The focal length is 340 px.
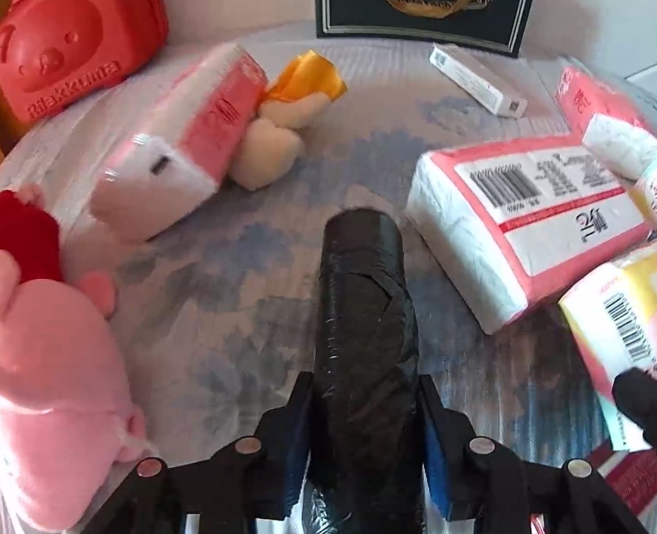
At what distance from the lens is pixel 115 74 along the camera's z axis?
1.155 ft

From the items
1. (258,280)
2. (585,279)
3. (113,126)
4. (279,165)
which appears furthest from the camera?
(113,126)

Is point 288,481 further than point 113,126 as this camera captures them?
No

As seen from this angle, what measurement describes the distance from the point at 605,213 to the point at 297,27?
19.13 inches

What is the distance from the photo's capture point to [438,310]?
15.6 centimetres

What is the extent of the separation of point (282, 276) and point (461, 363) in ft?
0.321

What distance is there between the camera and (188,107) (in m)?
0.143

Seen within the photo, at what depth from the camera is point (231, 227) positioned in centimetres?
19.2

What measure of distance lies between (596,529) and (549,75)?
503 mm

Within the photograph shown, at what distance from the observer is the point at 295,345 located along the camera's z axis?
0.151 meters

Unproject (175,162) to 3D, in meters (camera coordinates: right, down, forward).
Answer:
(-0.070, -0.049, 0.137)

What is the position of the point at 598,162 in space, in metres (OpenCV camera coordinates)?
(0.153, -0.066, 0.141)

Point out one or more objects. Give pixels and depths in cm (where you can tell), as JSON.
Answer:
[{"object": "flowered tablecloth", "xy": [232, 278], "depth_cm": 17.3}, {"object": "pink plush pig", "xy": [37, 365]}, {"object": "large tissue pack", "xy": [520, 224], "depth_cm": 11.9}, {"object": "red bear case", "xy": [75, 33]}]

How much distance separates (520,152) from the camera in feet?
0.463

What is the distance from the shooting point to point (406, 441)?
0.086 meters

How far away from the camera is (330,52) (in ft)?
1.113

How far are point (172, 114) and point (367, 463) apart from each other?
6.48 inches

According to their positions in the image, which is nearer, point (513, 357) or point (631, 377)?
point (631, 377)
